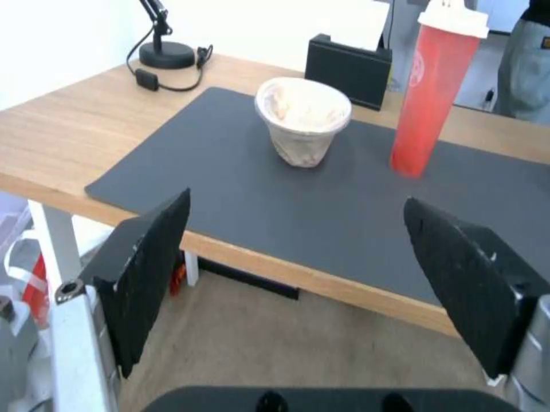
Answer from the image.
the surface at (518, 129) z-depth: 70.9 centimetres
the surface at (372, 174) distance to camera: 45.2 centimetres
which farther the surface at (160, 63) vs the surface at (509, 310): the surface at (160, 63)
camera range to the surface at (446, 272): 9.6 centimetres
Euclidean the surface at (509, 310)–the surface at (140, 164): 40.4 centimetres
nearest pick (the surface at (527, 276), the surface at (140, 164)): the surface at (527, 276)
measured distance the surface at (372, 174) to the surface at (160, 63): 53.3 centimetres
